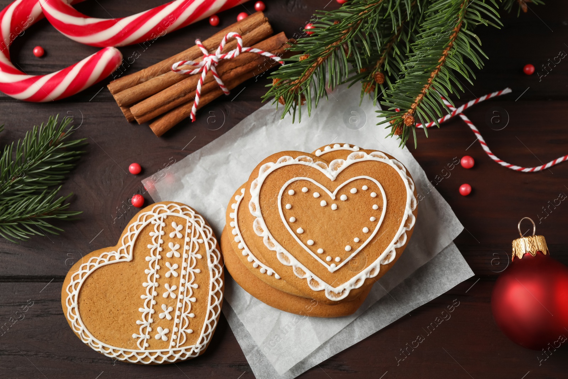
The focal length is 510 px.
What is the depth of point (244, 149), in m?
0.252
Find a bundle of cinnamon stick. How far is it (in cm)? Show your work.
Pixel: (179, 90)
Endpoints: (123, 112), (283, 34)
Size in pixels = sqrt((283 - 123)**2 + (112 - 34)**2) = 178 px
Real size ~ 8.7 cm
Depth = focal length * real size / size in pixels = 510 * 8.7 / 178 = 24.9 cm
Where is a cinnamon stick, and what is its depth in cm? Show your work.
Pixel: (192, 52)
Endpoints: (109, 90), (266, 20)
Size in pixels = sqrt((266 - 109)**2 + (90 - 20)**2) = 172 px
Real size ~ 8.4 cm
Depth = focal length * real size / size in pixels = 510 * 8.4 / 172 = 24.9 cm
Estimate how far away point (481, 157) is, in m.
0.254
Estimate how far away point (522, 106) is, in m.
0.255
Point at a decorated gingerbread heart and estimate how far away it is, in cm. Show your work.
Pixel: (331, 218)
Endpoints: (250, 225), (416, 215)
Size in pixels = sqrt((416 - 250)**2 + (225 - 215)**2) = 166 px
Real size ~ 7.1 cm
Depth = focal length * real size / size in pixels = 510 * 7.1 / 166 = 21.8 cm
